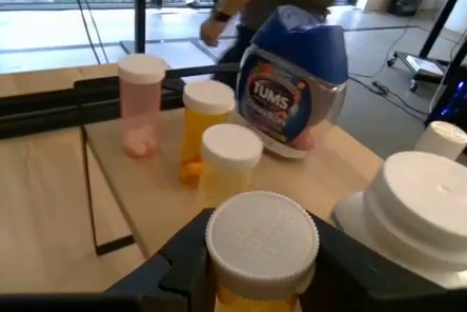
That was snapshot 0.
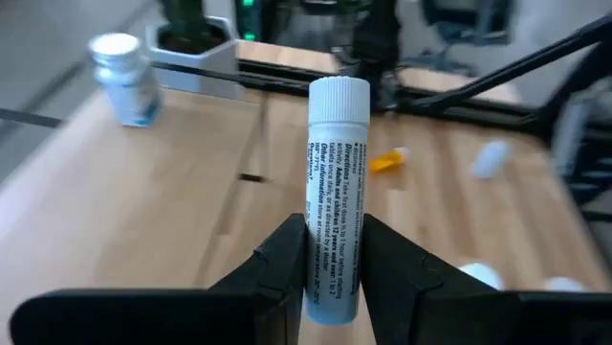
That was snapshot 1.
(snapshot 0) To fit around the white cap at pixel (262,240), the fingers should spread 2.6 cm.
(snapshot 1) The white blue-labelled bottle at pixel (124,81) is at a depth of 29.5 cm.
